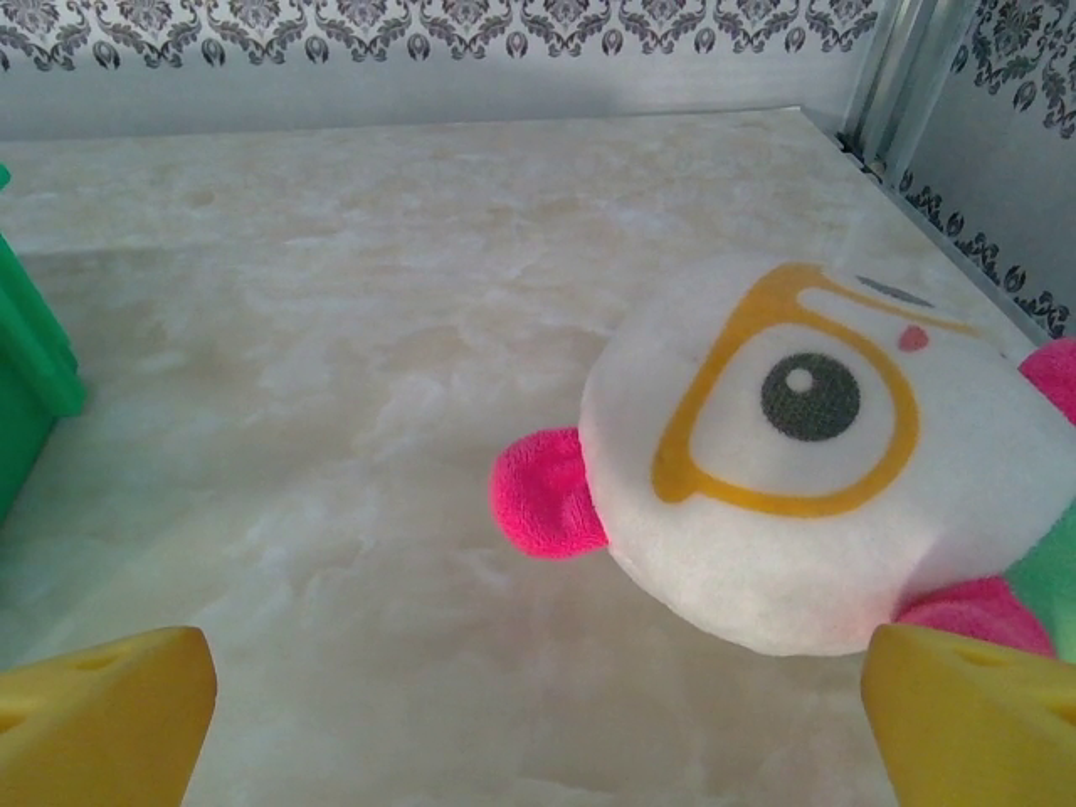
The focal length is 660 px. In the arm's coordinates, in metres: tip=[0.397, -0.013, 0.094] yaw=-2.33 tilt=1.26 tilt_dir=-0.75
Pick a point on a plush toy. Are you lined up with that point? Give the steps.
Plush toy: at (791, 471)
Where the gripper would land if lowered vertically: below the image
Gap right in the image: about 0.052 m
Gap up in the image: about 0.047 m
Image right, in the arm's axes = (cos(yaw), sin(yaw)) = (cos(-2.33), sin(-2.33)) = (-0.688, -0.725)
Image up, in the arm's axes = (-sin(yaw), cos(yaw)) = (0.725, -0.688)
Move = gap right * image right + gap up * image up = 0.052 * (-0.688, -0.725) + 0.047 * (0.725, -0.688) = (-0.002, -0.070) m
Goal = tip + move = (0.397, -0.013) + (-0.002, -0.070) = (0.395, -0.083) m
Length of the move = sqrt((-0.002)^2 + (-0.070)^2) = 0.070 m
Lined up (within 0.02 m)? 0.070 >= 0.02, so no
